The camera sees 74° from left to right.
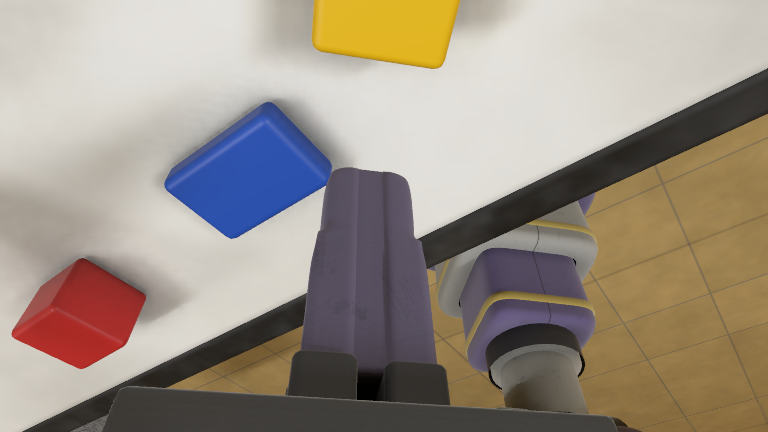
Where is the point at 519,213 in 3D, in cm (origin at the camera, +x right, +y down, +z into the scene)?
(9.4, -0.2, 35.1)

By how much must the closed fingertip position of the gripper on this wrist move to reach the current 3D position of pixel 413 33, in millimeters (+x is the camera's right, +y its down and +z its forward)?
(17, -72, 84)

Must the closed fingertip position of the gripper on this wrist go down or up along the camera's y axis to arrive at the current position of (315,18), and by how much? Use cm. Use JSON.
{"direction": "up", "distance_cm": 7.7}

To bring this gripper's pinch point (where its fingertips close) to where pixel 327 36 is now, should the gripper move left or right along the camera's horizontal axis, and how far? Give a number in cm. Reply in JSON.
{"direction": "left", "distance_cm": 1.9}

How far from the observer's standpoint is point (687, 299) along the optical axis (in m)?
1.78

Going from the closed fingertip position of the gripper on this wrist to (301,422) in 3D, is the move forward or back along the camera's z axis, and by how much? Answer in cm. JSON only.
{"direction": "back", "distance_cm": 6.5}

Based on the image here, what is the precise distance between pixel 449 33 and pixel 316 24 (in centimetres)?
5.6

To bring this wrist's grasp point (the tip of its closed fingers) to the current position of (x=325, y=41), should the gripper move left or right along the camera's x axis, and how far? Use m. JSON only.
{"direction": "left", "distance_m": 0.020}

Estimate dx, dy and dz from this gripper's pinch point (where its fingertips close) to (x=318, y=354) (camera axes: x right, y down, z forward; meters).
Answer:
(-0.006, 0.028, -0.049)

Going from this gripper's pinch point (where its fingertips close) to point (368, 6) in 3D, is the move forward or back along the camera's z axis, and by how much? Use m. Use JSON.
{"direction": "forward", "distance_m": 0.077}

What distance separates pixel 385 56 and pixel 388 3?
2.3 cm

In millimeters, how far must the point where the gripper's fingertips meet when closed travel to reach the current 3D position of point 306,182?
180

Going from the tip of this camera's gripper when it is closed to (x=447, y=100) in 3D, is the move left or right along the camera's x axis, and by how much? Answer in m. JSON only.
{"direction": "right", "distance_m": 0.041}

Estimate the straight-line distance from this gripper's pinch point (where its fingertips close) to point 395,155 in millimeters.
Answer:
191

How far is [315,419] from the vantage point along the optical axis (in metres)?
0.07

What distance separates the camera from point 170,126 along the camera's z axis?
0.30 m

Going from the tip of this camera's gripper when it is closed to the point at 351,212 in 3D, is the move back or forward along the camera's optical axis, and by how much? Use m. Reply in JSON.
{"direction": "back", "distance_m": 0.019}

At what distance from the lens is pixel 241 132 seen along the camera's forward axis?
28.3cm

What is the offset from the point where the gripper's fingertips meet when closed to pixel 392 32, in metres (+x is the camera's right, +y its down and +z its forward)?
(0.008, -0.072, 0.084)

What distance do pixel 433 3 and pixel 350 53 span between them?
4.1cm
